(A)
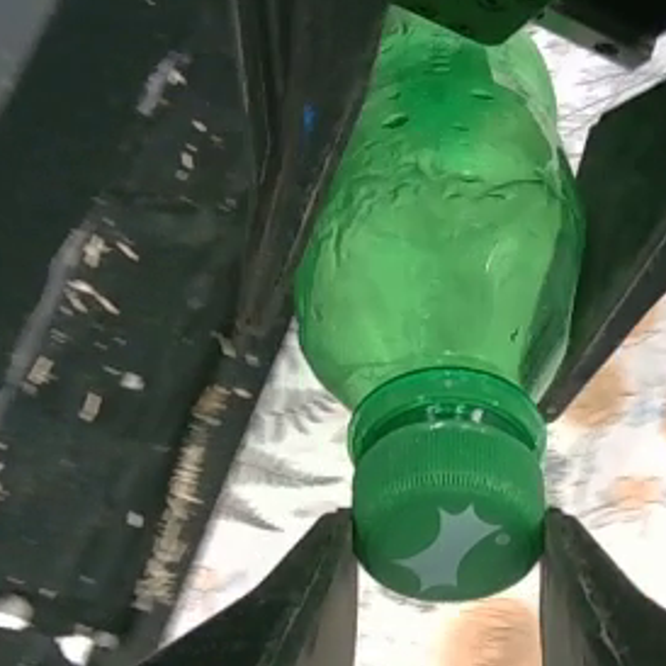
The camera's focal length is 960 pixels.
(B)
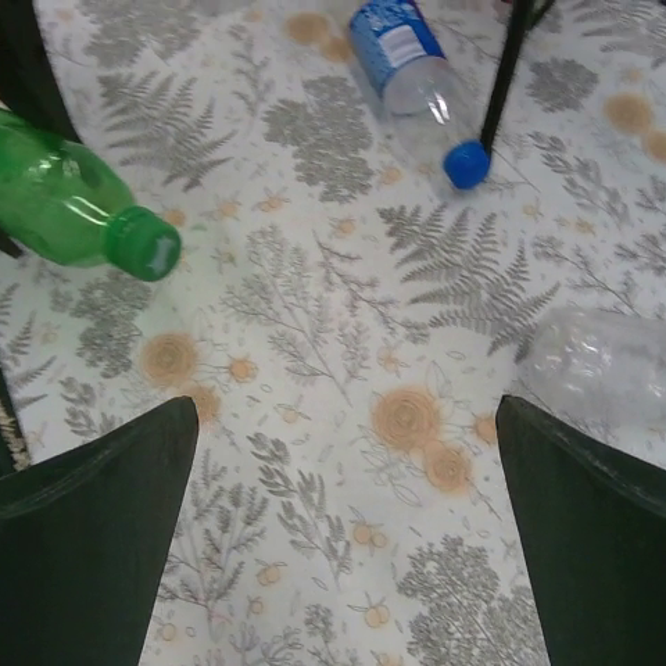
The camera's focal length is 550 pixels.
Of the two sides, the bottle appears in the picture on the left.
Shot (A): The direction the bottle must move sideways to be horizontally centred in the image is left.
